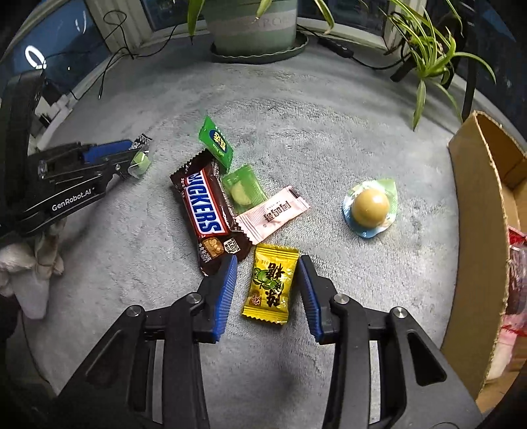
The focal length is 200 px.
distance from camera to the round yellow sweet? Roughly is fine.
0.12 m.
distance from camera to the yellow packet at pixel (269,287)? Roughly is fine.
0.11 m.
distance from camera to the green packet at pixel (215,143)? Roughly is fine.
0.14 m.
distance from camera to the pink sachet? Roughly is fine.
0.13 m.
